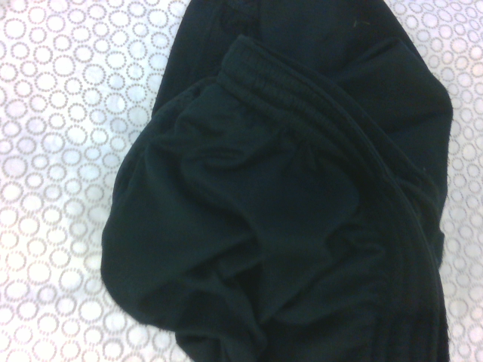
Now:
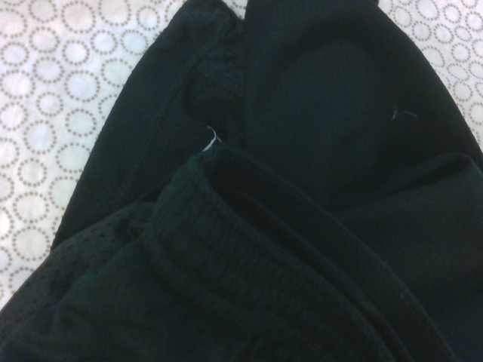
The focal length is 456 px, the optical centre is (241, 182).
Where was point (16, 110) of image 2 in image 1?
[120, 35]
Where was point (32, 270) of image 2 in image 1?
[140, 131]
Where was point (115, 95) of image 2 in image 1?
[178, 23]
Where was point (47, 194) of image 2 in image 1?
[144, 86]
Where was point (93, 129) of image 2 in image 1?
[167, 44]
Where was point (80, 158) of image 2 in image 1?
[161, 63]
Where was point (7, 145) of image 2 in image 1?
[118, 56]
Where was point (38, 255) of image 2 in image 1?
[142, 122]
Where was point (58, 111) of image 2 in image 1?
[145, 35]
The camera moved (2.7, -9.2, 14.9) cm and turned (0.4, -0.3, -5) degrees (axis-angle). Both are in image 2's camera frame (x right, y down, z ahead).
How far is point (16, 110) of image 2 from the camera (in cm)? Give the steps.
In image 1: (120, 35)
Lens distortion: small
Without the rotation = (120, 35) rotated by (-0.4, 0.3, 5) degrees = (136, 29)
Disparity in x = 136 - 16 = 120 px
Pixels from centre = 136 - 241 = -105 px
Depth = (focal length * move right - pixels from centre * move ahead) / disparity = (456 * 2.7 - (-105) * 14.9) / 120 = (1231.2 - (-1564.5)) / 120 = 2795.7 / 120 = 23.3 cm
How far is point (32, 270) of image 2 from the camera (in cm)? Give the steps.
In image 1: (140, 131)
Lens distortion: small
Without the rotation = (140, 131) rotated by (-0.4, 0.3, 5) degrees = (147, 126)
Disparity in y = 126 - 270 = -144 px
Pixels from centre = 126 - 182 = -56 px
Depth = (focal length * move down - pixels from centre * move ahead) / disparity = (456 * (-9.2) - (-56) * 14.9) / (-144) = (-4195.2 - (-834.4)) / (-144) = -3360.8 / (-144) = 23.3 cm
